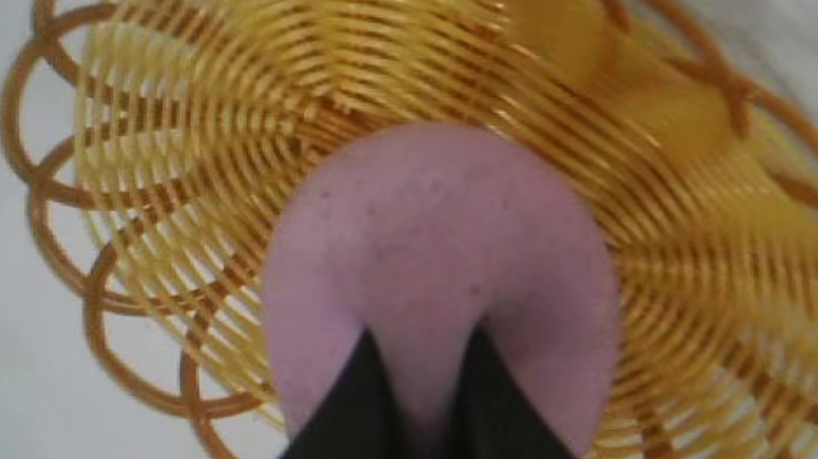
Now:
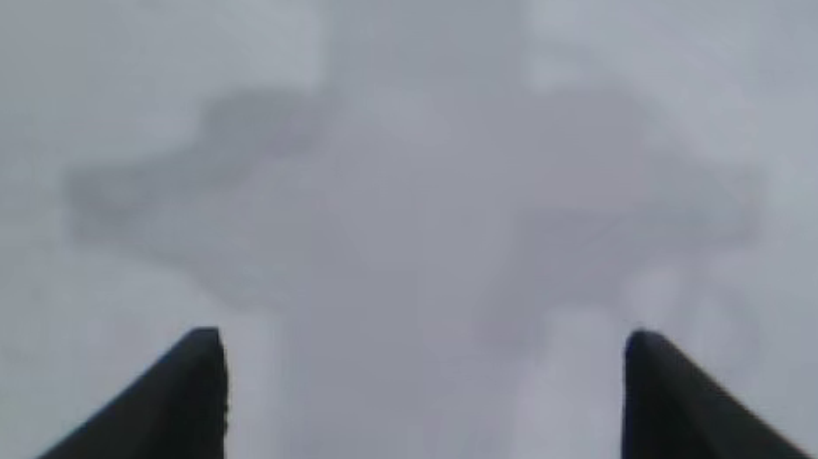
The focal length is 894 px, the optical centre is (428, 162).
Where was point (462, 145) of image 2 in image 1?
out of view
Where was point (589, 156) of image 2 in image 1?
out of view
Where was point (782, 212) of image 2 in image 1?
out of view
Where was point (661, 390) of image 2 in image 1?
on the gripper
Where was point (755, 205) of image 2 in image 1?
out of view
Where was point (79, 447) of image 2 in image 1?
on the gripper
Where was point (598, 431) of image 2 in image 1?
out of view
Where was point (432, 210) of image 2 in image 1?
out of view
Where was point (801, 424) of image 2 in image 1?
out of view
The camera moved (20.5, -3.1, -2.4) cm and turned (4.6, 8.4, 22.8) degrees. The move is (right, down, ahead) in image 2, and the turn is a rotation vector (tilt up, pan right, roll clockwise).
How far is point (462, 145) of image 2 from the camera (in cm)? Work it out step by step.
Same point in image 1: out of view, so can't triangulate
Depth by eye ~ 24.5 cm
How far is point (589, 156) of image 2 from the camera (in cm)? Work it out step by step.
Same point in image 1: out of view, so can't triangulate
Depth by eye ~ 24.6 cm
